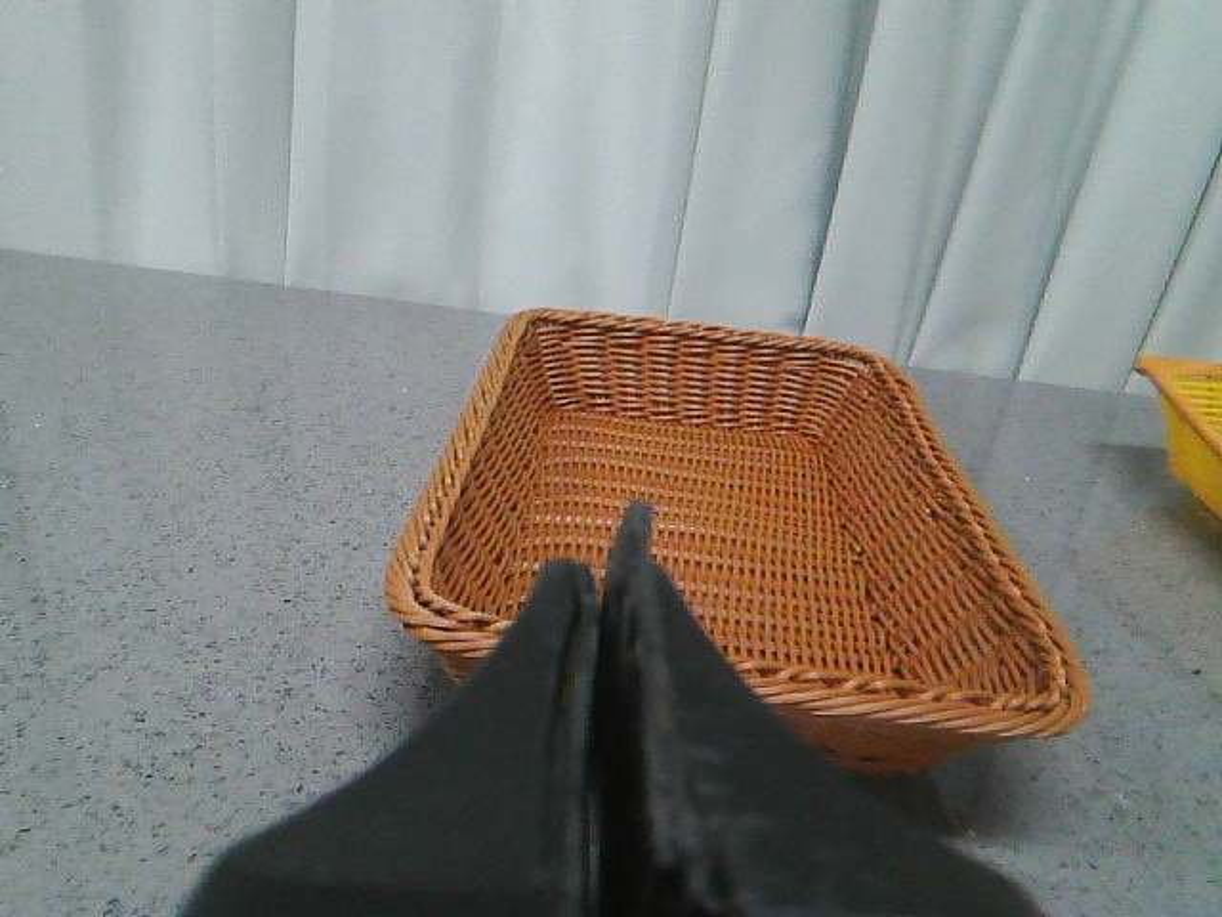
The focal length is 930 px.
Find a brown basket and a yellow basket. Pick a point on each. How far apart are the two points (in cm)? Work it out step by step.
Brown basket: at (829, 543), depth ~ 48.4 cm
Yellow basket: at (1190, 383), depth ~ 63.4 cm
Offset in the image plane ~ 28.9 cm
Depth offset = 63.4 - 48.4 = 15.0 cm
Straight-line distance = sqrt(offset in the image plane**2 + depth offset**2) = sqrt(28.9**2 + 15.0**2) = 32.6 cm
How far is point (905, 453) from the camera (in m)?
0.490
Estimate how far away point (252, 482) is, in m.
0.487
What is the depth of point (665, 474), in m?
0.530
